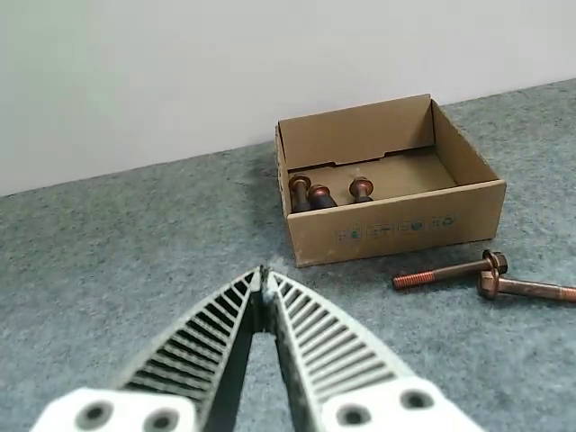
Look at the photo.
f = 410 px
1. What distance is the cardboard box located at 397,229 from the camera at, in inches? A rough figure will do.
12 inches
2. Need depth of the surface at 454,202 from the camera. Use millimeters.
281 millimeters
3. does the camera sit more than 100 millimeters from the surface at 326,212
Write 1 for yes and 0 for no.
1
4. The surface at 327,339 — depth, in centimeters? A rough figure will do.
10 centimeters
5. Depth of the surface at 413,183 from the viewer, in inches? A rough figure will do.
15 inches
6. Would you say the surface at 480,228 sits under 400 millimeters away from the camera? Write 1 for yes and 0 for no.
1
